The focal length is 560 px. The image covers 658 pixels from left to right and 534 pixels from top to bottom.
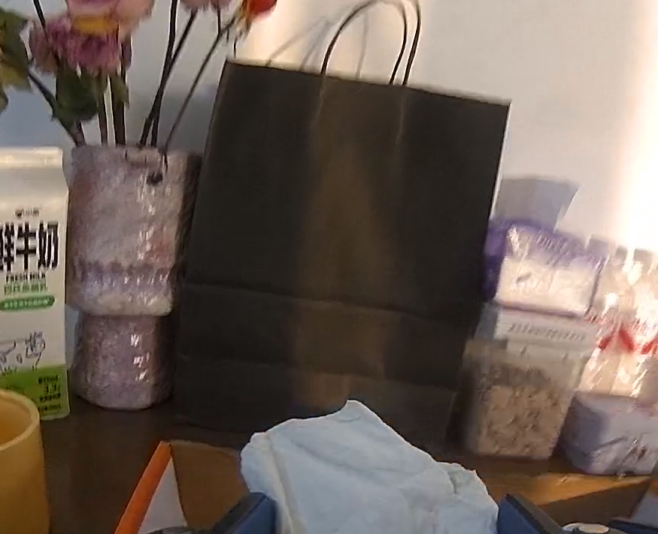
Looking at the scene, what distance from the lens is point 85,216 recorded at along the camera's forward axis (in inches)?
18.07

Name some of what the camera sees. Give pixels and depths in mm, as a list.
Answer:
- milk carton [28,280]: 424 mm
- crumpled white cloth [385,528]: 132 mm

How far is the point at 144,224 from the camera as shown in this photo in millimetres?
470

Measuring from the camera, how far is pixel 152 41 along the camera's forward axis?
539mm

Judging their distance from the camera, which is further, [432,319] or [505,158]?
[505,158]

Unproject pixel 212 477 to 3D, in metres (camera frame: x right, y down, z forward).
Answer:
(-0.070, 0.120, 0.307)

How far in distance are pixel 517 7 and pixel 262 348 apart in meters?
0.457

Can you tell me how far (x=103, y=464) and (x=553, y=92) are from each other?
57.8cm

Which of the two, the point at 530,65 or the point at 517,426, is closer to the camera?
the point at 517,426

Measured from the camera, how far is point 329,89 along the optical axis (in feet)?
1.570

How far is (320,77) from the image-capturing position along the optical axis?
478mm

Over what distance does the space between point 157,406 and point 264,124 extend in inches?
11.00

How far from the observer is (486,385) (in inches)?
19.47

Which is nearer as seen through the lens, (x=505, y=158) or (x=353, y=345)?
(x=353, y=345)

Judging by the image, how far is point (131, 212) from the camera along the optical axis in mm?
462

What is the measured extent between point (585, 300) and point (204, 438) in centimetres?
36.6

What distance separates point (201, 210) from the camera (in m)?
0.478

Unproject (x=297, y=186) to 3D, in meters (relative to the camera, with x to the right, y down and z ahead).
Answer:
(-0.028, -0.070, 0.483)
